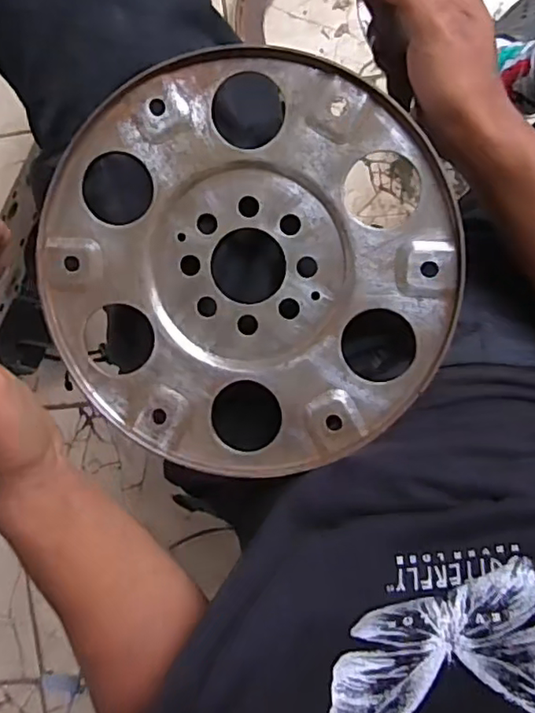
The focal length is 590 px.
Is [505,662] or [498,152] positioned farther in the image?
[498,152]

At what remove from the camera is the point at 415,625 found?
10.83 inches

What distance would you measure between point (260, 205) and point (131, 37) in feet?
0.438

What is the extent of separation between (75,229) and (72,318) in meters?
0.059

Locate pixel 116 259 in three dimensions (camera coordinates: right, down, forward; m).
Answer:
(-0.099, -0.065, 0.387)

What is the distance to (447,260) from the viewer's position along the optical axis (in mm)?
358

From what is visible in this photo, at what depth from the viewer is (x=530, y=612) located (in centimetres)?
26.8

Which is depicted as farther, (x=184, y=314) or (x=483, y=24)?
(x=184, y=314)

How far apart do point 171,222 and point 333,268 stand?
0.360 ft

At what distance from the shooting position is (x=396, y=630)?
0.904ft

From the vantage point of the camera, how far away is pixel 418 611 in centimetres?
27.9

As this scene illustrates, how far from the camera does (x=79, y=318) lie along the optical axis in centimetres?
39.8

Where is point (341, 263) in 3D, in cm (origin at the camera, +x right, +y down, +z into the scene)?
(4.8, -6.1, 37.3)

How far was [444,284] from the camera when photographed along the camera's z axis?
0.361 meters

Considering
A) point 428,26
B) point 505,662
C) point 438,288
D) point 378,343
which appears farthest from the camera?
point 378,343

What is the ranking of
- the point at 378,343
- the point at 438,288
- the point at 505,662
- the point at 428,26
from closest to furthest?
the point at 505,662 → the point at 428,26 → the point at 438,288 → the point at 378,343

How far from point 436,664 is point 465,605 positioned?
2.9 cm

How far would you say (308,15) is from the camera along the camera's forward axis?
76.5cm

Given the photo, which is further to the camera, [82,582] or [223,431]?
[223,431]

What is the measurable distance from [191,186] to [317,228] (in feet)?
0.283

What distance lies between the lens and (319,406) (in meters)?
0.386

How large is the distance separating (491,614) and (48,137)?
386 millimetres

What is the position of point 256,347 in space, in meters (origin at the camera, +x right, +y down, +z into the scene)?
(-0.006, -0.007, 0.388)
